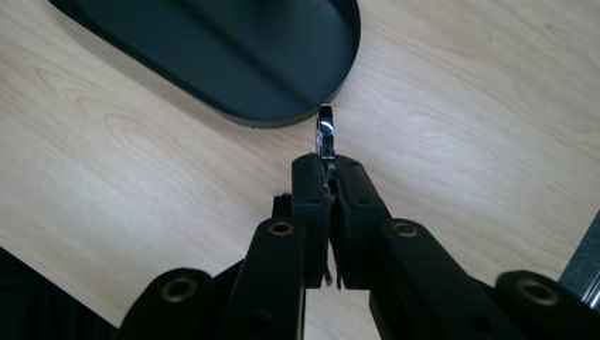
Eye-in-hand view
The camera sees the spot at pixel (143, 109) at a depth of 27 cm.
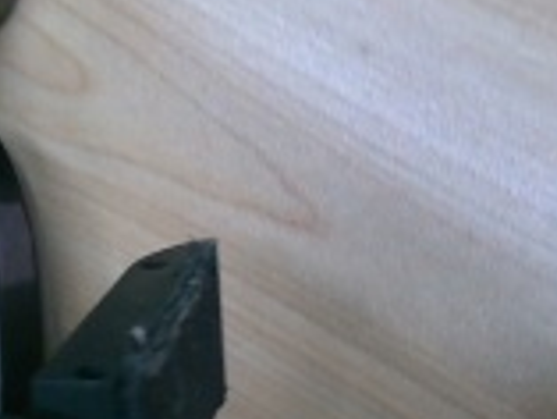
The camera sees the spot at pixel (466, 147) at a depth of 13 cm.
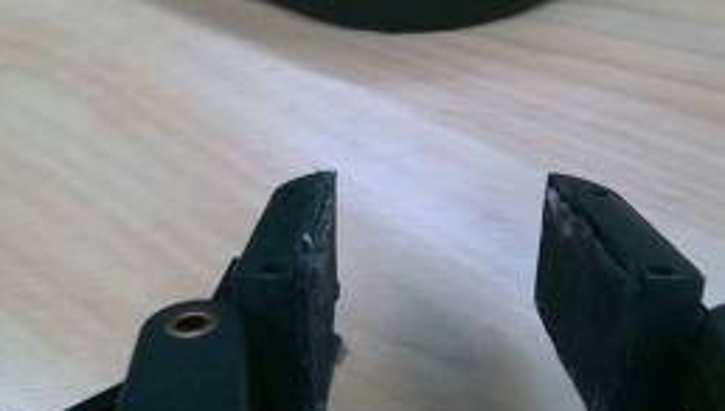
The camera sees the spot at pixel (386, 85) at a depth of 16 cm.
